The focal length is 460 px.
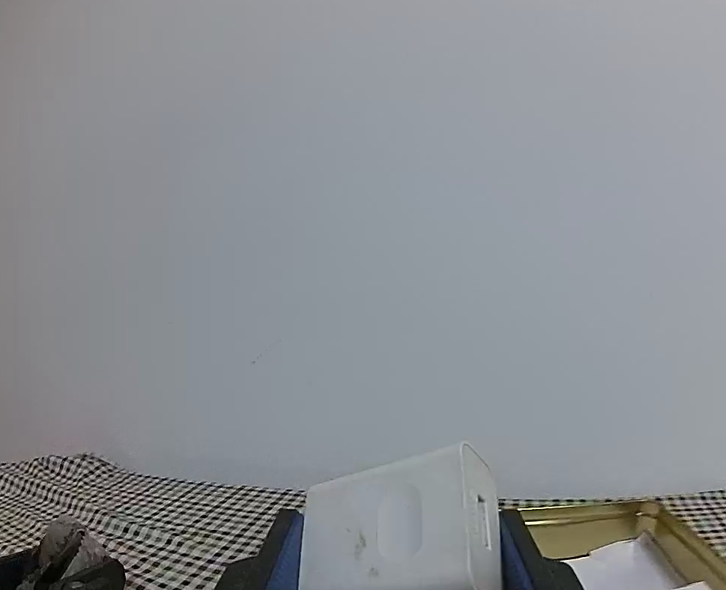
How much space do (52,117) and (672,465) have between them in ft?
2.190

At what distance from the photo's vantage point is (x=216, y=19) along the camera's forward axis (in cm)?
35.5

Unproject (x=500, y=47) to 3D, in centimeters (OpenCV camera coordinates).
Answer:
(10.2, -20.2, 31.8)

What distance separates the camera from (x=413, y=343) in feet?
1.204

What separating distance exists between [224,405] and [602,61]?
41.8 centimetres

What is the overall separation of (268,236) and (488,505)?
0.307 metres

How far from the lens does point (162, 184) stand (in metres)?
0.365

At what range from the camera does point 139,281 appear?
36.7 cm

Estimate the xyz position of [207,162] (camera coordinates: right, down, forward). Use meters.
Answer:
(-0.130, -0.116, 0.364)

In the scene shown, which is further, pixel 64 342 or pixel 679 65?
pixel 64 342

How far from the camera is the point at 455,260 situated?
1.178 feet

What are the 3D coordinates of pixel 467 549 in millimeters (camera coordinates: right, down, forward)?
(21, 49, 79)

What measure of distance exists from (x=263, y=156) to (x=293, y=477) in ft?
0.883

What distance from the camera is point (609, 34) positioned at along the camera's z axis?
0.957 ft

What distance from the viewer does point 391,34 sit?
0.337 m

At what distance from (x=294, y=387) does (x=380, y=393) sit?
71mm

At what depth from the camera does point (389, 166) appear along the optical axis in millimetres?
359

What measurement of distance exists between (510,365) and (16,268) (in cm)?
47.0

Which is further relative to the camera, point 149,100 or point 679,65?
point 149,100

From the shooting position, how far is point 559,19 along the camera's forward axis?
0.985ft
